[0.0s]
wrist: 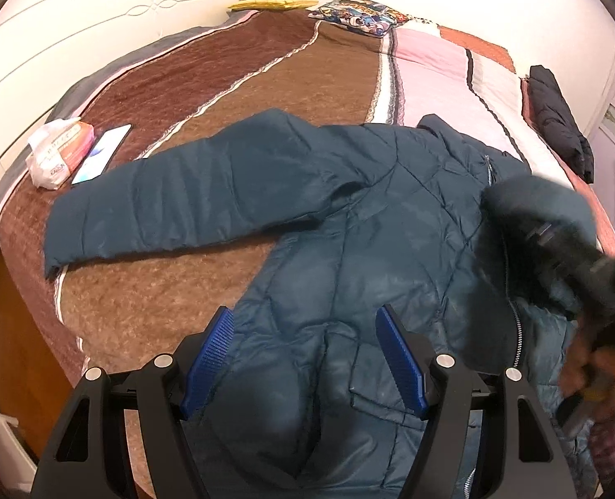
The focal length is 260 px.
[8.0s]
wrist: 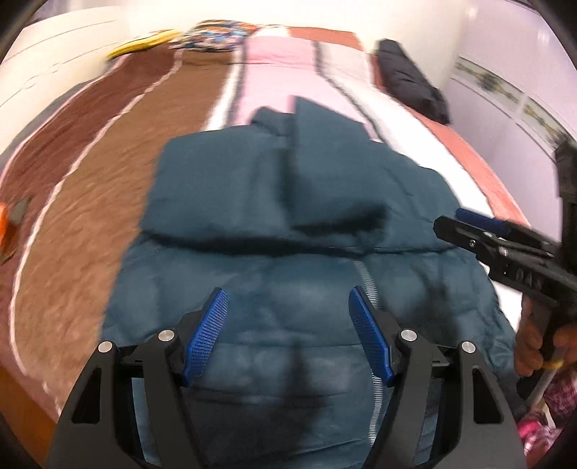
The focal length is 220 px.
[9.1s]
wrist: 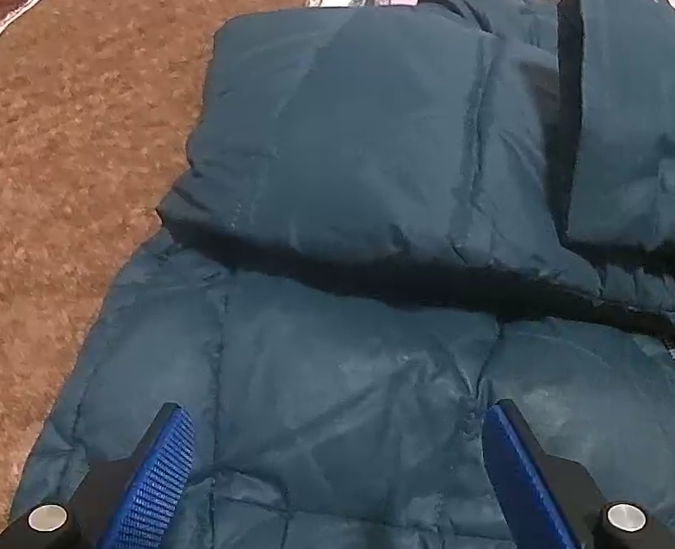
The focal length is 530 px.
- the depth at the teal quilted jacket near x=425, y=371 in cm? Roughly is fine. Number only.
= 19
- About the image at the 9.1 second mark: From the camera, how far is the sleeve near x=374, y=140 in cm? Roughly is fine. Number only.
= 22
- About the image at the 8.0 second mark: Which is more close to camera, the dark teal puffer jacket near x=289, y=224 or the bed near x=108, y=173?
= dark teal puffer jacket
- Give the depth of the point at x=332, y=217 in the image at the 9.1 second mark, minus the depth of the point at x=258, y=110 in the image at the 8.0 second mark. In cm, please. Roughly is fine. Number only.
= -17
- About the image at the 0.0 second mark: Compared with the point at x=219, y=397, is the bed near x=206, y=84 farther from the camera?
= Yes
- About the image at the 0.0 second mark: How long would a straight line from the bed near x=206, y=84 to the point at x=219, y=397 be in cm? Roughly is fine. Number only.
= 56
